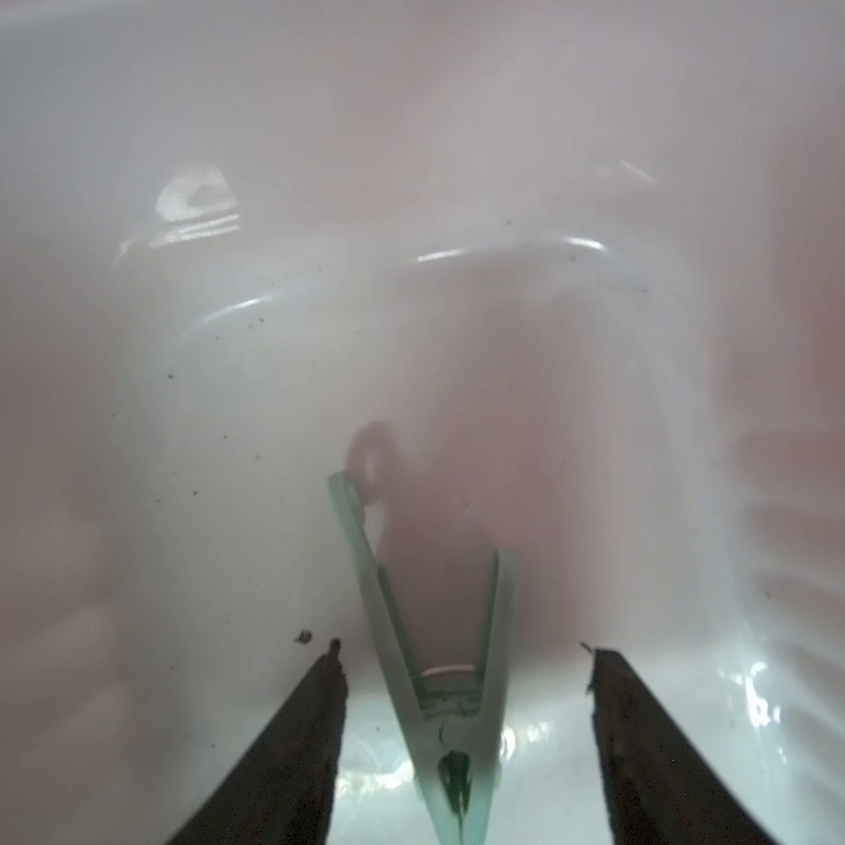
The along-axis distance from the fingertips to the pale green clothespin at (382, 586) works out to 1.6 centimetres.
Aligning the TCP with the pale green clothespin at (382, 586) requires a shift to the left.
